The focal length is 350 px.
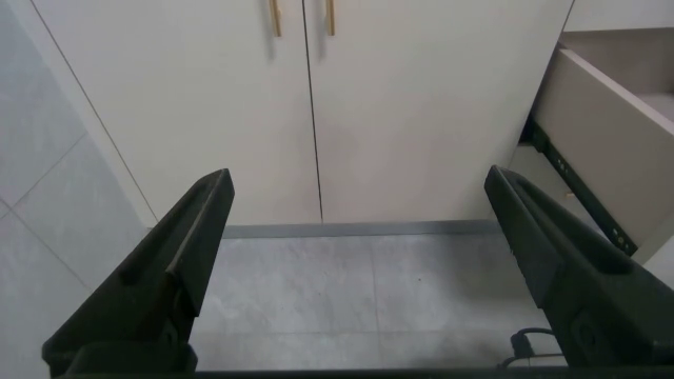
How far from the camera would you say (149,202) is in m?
0.788

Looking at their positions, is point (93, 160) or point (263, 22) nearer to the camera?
point (263, 22)

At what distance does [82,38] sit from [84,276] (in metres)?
0.414

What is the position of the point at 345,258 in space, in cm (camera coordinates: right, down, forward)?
(2.5, 17.9, 93.5)

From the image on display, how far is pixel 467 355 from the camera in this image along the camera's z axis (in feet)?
2.459

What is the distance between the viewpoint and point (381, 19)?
529mm

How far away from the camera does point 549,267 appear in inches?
3.43

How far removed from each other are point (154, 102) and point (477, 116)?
60.8 centimetres

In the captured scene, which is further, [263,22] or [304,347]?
[304,347]

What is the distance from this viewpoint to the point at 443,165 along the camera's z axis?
2.460ft

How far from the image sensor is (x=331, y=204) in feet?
2.725

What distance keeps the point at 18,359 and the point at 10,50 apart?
1.481 ft

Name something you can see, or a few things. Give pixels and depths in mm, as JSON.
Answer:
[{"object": "open drawer", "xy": [615, 116], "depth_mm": 478}, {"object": "floor", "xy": [349, 284], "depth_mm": 880}]

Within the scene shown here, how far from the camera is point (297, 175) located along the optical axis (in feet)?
2.482

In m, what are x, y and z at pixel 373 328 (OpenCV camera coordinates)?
(0.086, 0.320, 0.797)

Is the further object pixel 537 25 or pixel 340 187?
pixel 340 187

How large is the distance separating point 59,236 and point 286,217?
0.451 meters

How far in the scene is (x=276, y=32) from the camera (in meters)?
0.523
